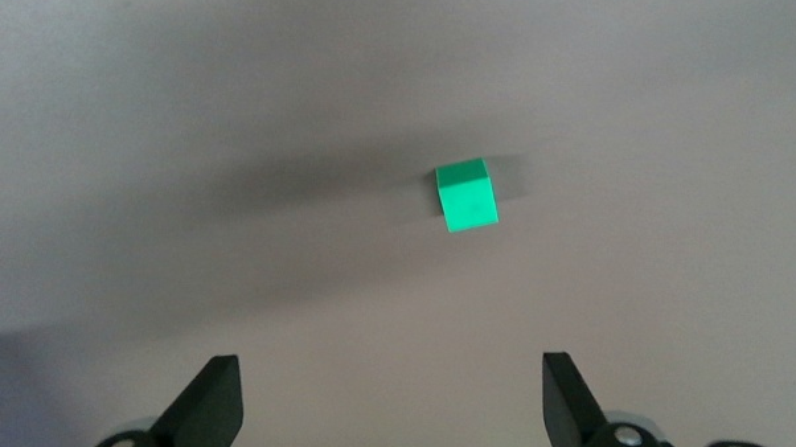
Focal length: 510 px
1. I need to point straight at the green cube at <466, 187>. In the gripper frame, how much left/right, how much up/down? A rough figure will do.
Aligning the claw with the green cube at <466, 187> in the gripper frame takes 4 cm to the right and 3 cm up.
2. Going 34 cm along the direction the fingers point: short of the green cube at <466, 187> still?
no
